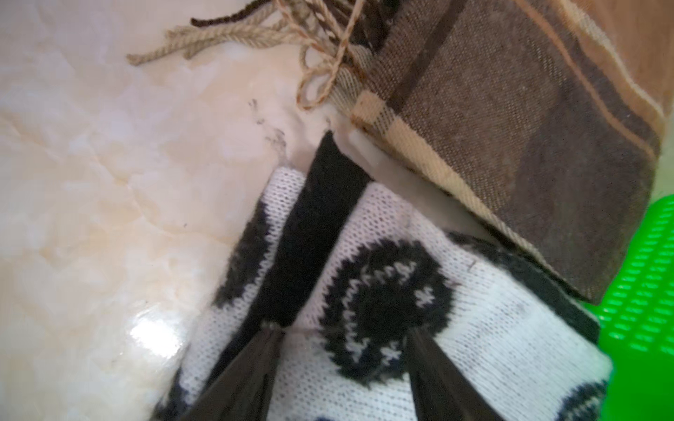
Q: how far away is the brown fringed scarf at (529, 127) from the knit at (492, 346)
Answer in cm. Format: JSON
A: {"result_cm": 12.5}
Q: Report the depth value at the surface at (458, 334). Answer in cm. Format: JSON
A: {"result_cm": 11.3}
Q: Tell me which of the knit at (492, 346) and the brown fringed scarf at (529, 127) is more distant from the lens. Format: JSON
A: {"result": "brown fringed scarf"}
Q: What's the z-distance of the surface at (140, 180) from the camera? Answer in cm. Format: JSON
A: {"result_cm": 11.8}
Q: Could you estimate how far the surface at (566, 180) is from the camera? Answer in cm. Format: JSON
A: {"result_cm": 15.5}
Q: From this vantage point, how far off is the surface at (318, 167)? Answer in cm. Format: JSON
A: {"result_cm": 10.4}
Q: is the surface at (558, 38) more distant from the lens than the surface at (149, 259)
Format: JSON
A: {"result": true}
